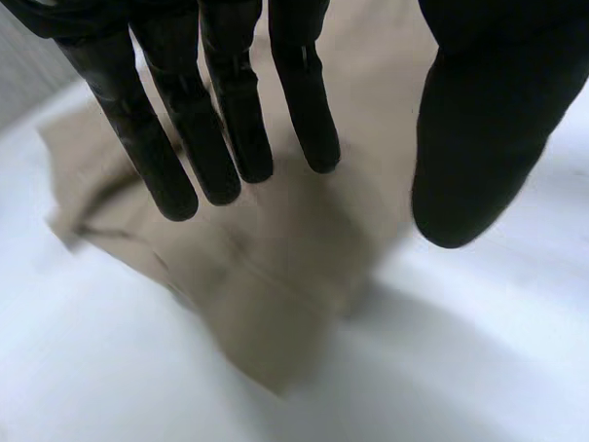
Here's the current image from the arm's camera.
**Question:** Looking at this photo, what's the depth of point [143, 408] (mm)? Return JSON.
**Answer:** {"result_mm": 190}

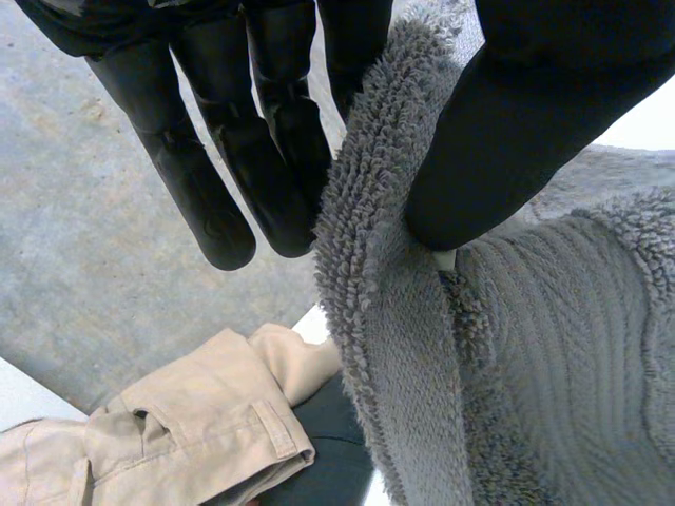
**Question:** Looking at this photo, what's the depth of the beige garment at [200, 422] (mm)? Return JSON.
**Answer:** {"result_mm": 293}

